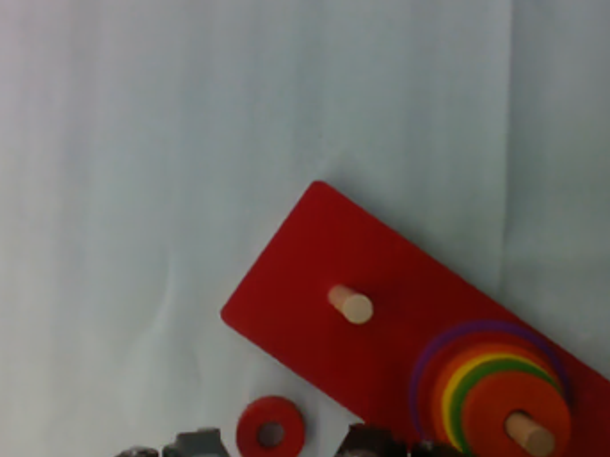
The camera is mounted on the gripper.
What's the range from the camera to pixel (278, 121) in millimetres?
281
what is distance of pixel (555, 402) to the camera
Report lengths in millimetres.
229
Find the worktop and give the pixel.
(79, 173)
